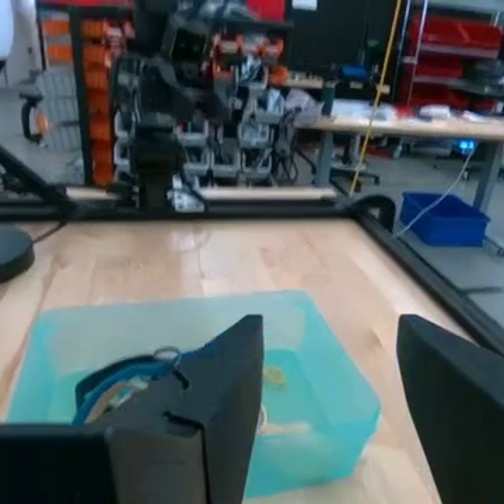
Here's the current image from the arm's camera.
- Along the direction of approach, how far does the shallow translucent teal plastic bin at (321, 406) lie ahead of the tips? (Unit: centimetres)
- 24.5 cm
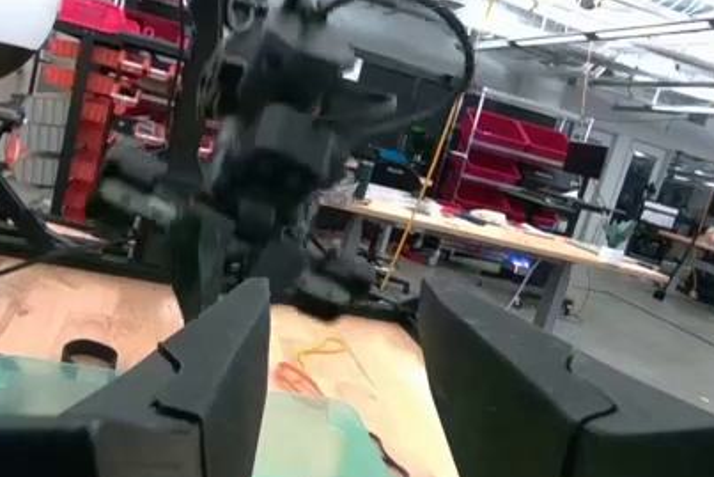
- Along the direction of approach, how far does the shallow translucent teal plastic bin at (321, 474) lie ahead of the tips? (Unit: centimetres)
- 23.1 cm
